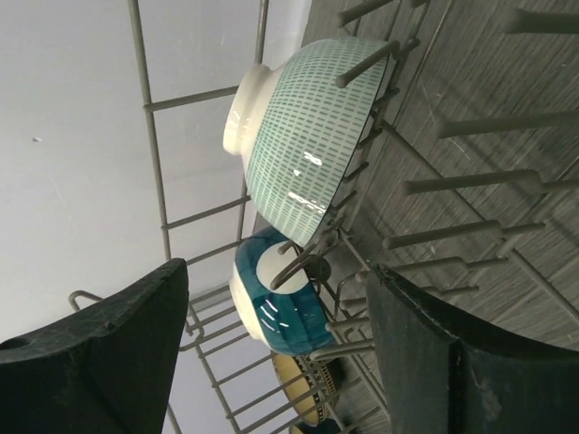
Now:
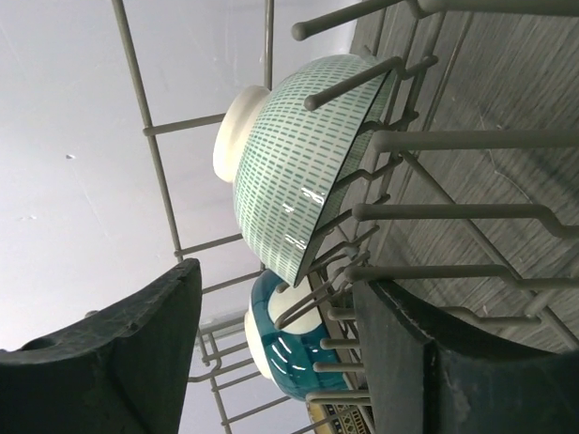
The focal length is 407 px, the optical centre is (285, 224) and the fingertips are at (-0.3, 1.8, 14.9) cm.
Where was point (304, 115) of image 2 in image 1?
[323, 91]
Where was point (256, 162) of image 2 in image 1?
[279, 134]
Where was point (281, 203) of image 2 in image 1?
[304, 169]
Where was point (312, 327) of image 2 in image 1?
[300, 286]
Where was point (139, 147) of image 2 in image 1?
[111, 128]
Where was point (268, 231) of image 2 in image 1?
[291, 195]
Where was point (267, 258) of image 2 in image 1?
[285, 220]
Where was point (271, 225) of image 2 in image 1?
[294, 190]
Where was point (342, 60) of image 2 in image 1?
[347, 42]
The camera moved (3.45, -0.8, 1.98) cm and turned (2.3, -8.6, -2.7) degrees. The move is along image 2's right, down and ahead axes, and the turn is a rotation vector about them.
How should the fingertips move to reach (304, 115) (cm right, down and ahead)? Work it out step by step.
Match in image 1: (323, 91)
Lens distortion: small
Corrected for the turn = (323, 91) rotated by (-2.3, 8.6, 2.7) degrees = (391, 109)
Parallax in x = 391 - 304 = 87 px
Pixels from centre = 391 - 285 = 106 px
Depth = (focal length * move right - pixels from centre * move ahead) / parallax = (407 * 3.45 - 106 * 1.98) / 87 = (1404.15 - 209.88) / 87 = 1194.27 / 87 = 13.7 cm
Right of the camera = (x - centre x) * depth / focal length = (304 - 285) * 13.7 / 407 = 0.6 cm
Down from the camera = (y - centre y) * depth / focal length = (115 - 224) * 13.7 / 407 = -3.7 cm
From the fingertips = (right, down, depth) - fingertips = (0.6, -3.7, 13.7) - (-0.3, 1.8, 14.9) = (0.9, -5.5, -1.2) cm
Between the fingers? no
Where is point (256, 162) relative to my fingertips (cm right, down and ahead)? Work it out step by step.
Match in image 1: (279, 134)
Lens distortion: small
Corrected for the turn = (279, 134) rotated by (-2.3, 8.6, 2.7) degrees = (344, 151)
Parallax in x = 344 - 256 = 88 px
Pixels from centre = 344 - 285 = 59 px
Depth = (focal length * move right - pixels from centre * move ahead) / parallax = (407 * 3.45 - 59 * 1.98) / 88 = (1404.15 - 116.82) / 88 = 1287.33 / 88 = 14.6 cm
Right of the camera = (x - centre x) * depth / focal length = (256 - 285) * 14.6 / 407 = -1.0 cm
Down from the camera = (y - centre y) * depth / focal length = (162 - 224) * 14.6 / 407 = -2.2 cm
From the fingertips = (right, down, depth) - fingertips = (-1.0, -2.2, 14.6) - (-0.3, 1.8, 14.9) = (-0.7, -4.0, -0.3) cm
Between the fingers? no
